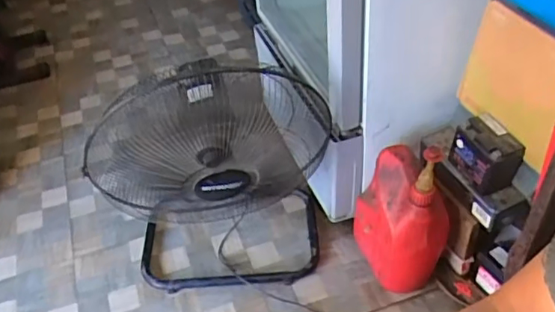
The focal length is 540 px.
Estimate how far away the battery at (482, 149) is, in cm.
104.4
